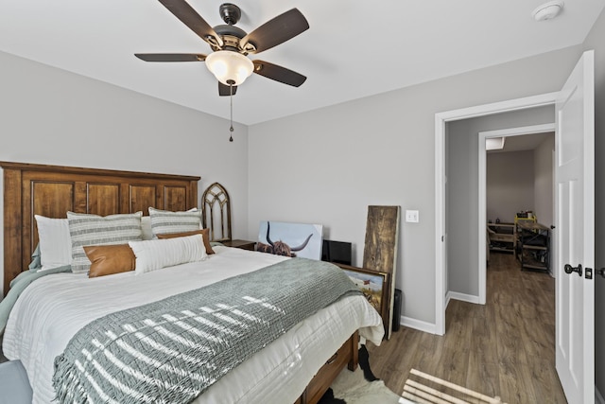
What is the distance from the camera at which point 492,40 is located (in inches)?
78.7

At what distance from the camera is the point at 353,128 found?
319 centimetres

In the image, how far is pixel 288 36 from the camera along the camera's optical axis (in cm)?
148

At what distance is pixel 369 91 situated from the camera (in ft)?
9.66

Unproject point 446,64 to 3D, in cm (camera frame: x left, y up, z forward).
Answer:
(-127, 121, 237)

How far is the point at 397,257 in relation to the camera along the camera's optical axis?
289cm

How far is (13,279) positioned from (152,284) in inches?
54.1

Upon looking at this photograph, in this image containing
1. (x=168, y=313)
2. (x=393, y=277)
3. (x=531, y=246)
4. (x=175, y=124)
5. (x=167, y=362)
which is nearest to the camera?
(x=167, y=362)

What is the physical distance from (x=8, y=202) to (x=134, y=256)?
110cm

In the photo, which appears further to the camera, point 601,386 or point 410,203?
point 410,203

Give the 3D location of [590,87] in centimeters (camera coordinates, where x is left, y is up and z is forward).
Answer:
(-152, 60, 141)

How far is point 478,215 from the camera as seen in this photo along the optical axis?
3438mm

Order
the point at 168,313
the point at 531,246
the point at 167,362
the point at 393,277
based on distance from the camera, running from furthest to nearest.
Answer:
the point at 531,246, the point at 393,277, the point at 168,313, the point at 167,362

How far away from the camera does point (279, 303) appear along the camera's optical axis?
4.73 feet

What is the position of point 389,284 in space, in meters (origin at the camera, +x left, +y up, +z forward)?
(-0.90, -0.85, 2.77)

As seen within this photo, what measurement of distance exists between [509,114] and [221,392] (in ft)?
13.0

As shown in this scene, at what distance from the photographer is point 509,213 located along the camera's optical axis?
6613mm

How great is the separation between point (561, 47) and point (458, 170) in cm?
167

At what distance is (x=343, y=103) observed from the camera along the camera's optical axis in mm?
3254

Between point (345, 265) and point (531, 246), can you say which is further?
point (531, 246)

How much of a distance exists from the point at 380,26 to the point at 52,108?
9.22 feet

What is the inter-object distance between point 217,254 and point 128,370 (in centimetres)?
170

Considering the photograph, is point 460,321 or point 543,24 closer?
point 543,24
